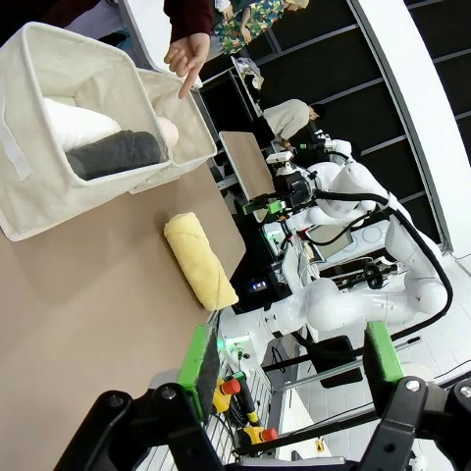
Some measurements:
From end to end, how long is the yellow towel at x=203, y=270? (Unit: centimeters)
21.4 cm
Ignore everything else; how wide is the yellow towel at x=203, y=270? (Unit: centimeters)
7.4 cm
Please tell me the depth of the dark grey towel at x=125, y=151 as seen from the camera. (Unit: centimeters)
46.2 cm
